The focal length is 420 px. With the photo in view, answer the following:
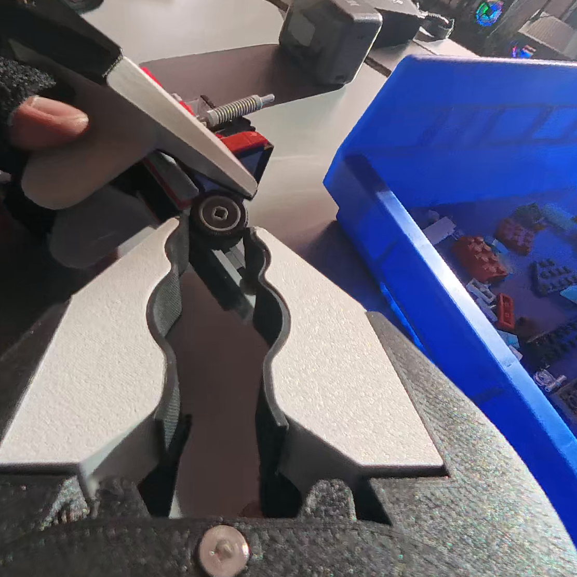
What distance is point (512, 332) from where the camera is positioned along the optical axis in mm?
270

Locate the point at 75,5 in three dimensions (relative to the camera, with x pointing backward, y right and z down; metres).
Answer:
(-0.199, -0.115, -0.152)

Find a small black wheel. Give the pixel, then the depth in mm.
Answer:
[218, 214], 150 mm

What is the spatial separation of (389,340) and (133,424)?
0.05 m

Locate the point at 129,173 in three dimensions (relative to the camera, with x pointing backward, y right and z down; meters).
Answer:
(-0.174, -0.072, -0.052)

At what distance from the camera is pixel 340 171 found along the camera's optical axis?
9.29 inches

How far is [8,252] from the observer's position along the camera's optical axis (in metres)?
0.18

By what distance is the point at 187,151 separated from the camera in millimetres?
141

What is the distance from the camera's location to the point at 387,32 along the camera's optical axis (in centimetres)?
45.8

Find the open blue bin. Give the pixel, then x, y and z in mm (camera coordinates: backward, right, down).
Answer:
(427,253), at (-209, 62, -18)

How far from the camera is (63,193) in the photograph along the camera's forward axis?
0.13m

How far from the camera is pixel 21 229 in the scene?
19.1 cm

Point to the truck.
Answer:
(243,139)

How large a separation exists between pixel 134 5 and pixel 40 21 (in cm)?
28.0

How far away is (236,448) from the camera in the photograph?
0.18 meters
